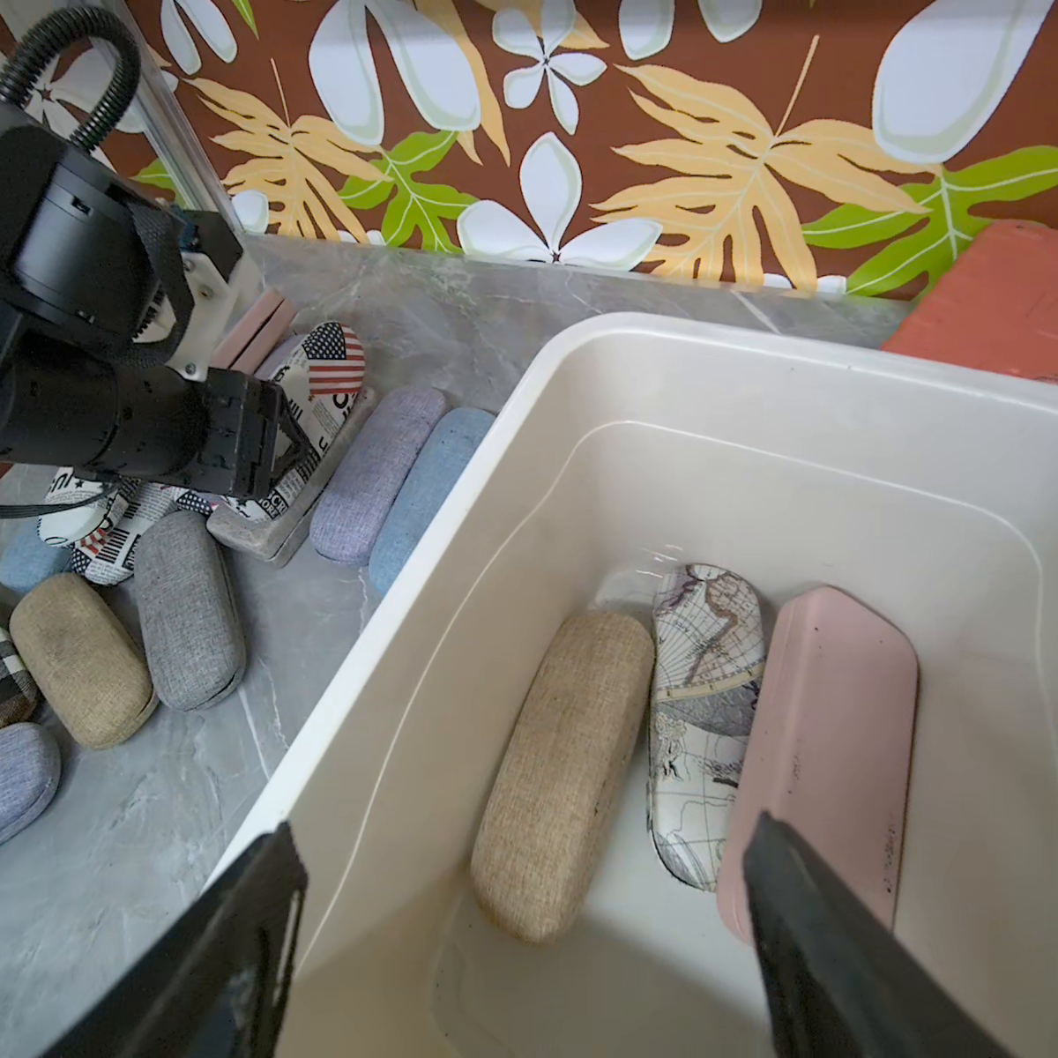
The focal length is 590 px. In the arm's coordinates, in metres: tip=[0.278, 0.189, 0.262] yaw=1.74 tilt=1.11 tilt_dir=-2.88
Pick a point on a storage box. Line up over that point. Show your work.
Storage box: pixel (963, 494)
Where the gripper would land: (602, 960)
Error right in the picture ≈ 0.169 m
Error up in the picture ≈ 0.143 m
Picture right, in the arm's axes = (cos(yaw), sin(yaw)) = (cos(1.74), sin(1.74)) = (-0.168, 0.986)
Picture up, in the arm's axes = (-sin(yaw), cos(yaw)) = (-0.986, -0.168)
Move = error right × picture right + error up × picture up = 0.169 × (-0.168, 0.986) + 0.143 × (-0.986, -0.168) = (-0.169, 0.143) m
Target = tip + move = (0.278, 0.189) + (-0.169, 0.143) = (0.109, 0.332) m
Length of the move = √((-0.169)² + 0.143²) = 0.221 m
Lined up to begin with (within 0.02 m)? 0.221 ≥ 0.02, so no
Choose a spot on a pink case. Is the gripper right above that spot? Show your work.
Pink case: pixel (828, 755)
Where the gripper would land: (602, 960)
Error right in the picture ≈ 0.114 m
Error up in the picture ≈ 0.071 m
Picture right, in the arm's axes = (cos(yaw), sin(yaw)) = (cos(1.74), sin(1.74)) = (-0.168, 0.986)
Picture up, in the arm's axes = (-sin(yaw), cos(yaw)) = (-0.986, -0.168)
Move = error right × picture right + error up × picture up = 0.114 × (-0.168, 0.986) + 0.071 × (-0.986, -0.168) = (-0.089, 0.100) m
Target = tip + move = (0.278, 0.189) + (-0.089, 0.100) = (0.189, 0.289) m
Length of the move = √((-0.089)² + 0.100²) = 0.134 m
Lined up (within 0.02 m)? 0.134 ≥ 0.02, so no
